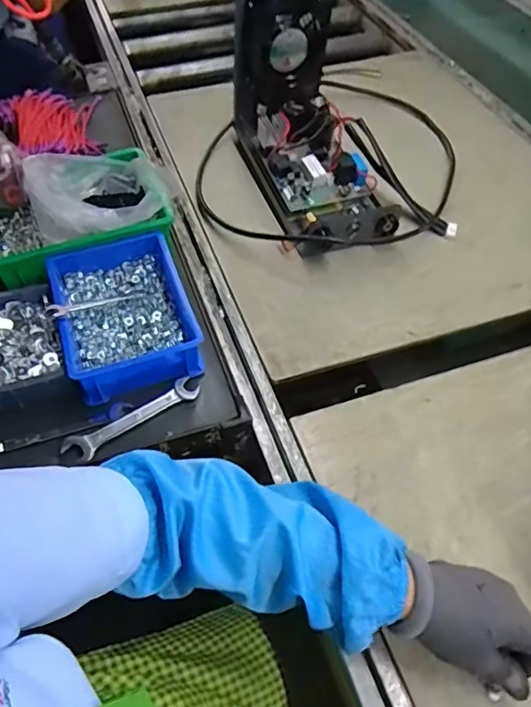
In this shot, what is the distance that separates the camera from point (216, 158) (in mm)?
886

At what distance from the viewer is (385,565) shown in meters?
0.372

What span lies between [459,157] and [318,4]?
0.328 meters

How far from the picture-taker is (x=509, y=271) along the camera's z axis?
745 millimetres

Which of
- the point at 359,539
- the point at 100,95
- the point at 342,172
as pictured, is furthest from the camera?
the point at 100,95

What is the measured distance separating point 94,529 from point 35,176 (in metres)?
0.507

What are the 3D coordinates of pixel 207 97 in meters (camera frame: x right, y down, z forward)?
(-0.113, -0.490, 0.991)

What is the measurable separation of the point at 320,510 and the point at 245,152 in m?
0.706

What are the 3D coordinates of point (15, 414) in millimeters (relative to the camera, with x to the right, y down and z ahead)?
(-276, 67, 544)

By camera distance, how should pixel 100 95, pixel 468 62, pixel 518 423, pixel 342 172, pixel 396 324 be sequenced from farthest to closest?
1. pixel 468 62
2. pixel 100 95
3. pixel 342 172
4. pixel 396 324
5. pixel 518 423

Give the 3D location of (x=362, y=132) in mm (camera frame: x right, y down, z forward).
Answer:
(148, -340, 806)

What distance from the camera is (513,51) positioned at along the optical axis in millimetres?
1219

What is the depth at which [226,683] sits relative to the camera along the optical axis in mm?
519

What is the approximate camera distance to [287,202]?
0.775m

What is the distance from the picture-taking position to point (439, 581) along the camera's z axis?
0.401 m

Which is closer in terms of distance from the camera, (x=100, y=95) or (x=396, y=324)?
(x=396, y=324)

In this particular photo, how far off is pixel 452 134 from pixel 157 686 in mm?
938

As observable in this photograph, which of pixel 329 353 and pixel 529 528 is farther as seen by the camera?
pixel 329 353

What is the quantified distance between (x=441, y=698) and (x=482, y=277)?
0.525m

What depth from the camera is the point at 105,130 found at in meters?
0.899

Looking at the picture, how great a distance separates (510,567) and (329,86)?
806mm

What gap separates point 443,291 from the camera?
2.336 ft
